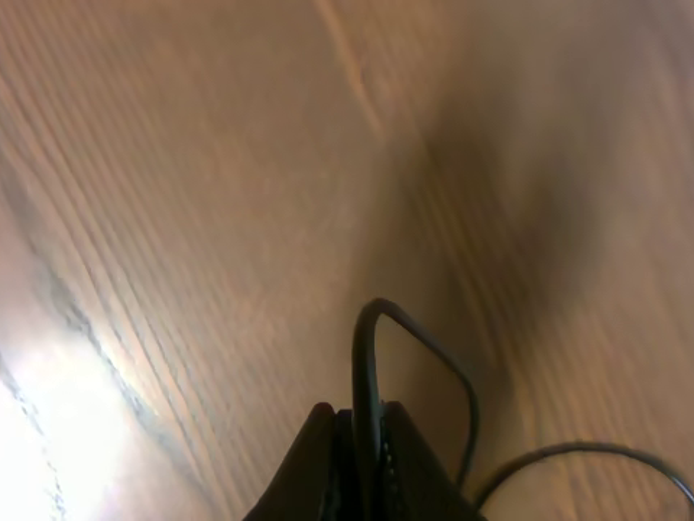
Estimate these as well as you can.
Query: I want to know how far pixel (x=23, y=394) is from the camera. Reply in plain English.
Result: Around 236 millimetres.
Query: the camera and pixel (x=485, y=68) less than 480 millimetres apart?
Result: Yes
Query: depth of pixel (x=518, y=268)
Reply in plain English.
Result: Depth: 307 millimetres.
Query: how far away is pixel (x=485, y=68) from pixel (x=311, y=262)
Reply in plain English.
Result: About 174 millimetres, straight-line.
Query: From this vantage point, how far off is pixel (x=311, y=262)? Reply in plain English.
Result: Approximately 274 millimetres.
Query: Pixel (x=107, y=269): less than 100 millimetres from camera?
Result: No
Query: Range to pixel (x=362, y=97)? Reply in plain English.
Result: Somewhere near 287 millimetres.
